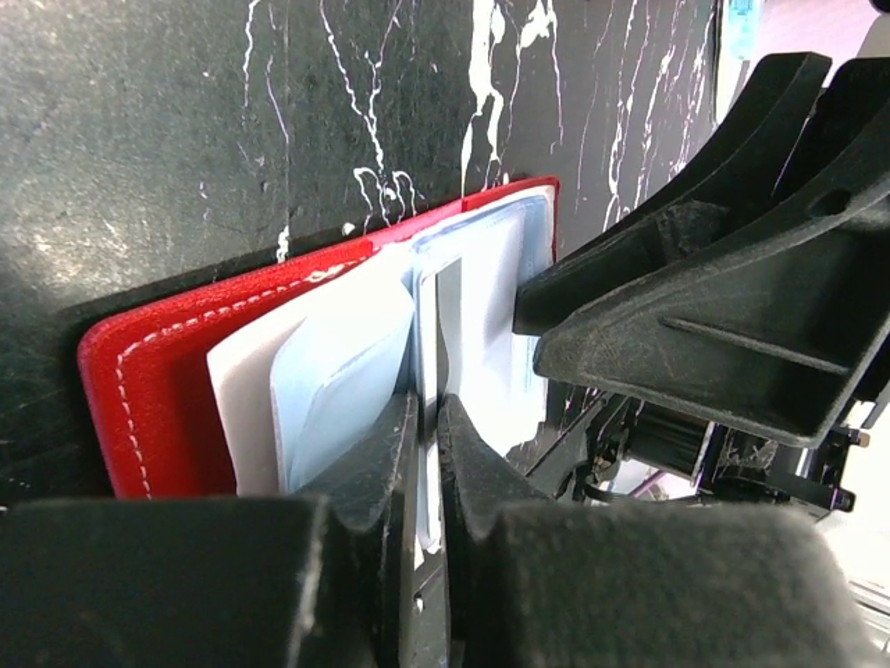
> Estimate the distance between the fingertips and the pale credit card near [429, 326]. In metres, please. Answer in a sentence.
From the fingertips, the distance to the pale credit card near [429, 326] comes to 0.025 metres.
